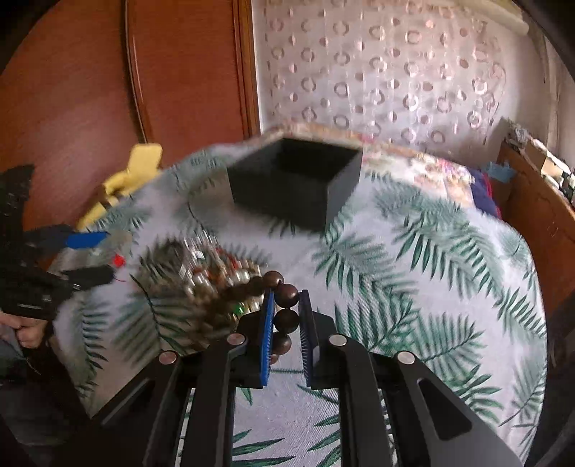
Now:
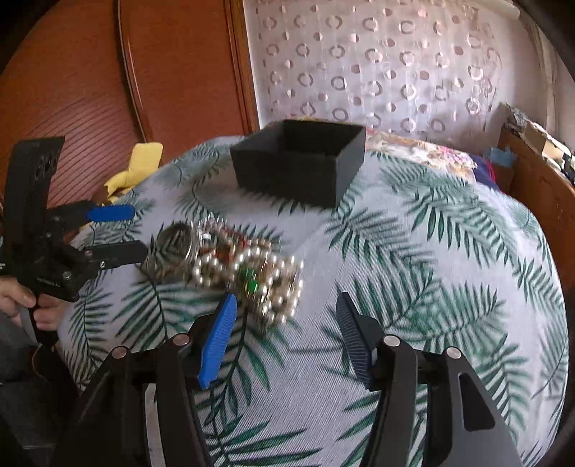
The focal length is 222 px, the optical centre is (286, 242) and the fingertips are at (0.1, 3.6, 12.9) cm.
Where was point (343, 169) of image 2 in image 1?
[334, 195]
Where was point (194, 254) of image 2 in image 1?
[186, 272]
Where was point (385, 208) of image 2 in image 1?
[373, 235]
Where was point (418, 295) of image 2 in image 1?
[394, 325]
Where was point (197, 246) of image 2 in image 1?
[189, 265]
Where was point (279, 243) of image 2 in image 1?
[267, 267]
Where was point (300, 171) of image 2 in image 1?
[292, 194]
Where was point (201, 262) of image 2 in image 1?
[193, 281]
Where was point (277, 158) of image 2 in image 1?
[271, 180]
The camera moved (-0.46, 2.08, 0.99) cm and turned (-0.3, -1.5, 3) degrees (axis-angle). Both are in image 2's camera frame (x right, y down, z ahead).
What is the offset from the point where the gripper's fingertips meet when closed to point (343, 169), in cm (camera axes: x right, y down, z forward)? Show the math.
In image 1: (334, 195)
Lens distortion: too large to triangulate
Estimated depth ≈ 20.2 cm
Right of the camera ≈ 5.5 cm
Down from the camera ≈ -7.1 cm
Offset = (right, down, depth) - fingertips = (5.5, -7.1, 20.2) - (0.1, 3.6, 12.9) = (5.4, -10.7, 7.3) cm
Between the fingers? no
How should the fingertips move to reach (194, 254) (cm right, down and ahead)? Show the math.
In image 1: (186, 272)
Lens distortion: too large to triangulate
Estimated depth ≈ 17.6 cm
Right of the camera ≈ -7.8 cm
Down from the camera ≈ 1.0 cm
Offset = (right, down, depth) - fingertips = (-7.8, 1.0, 17.6) - (0.1, 3.6, 12.9) = (-7.9, -2.6, 4.7) cm
Between the fingers? no
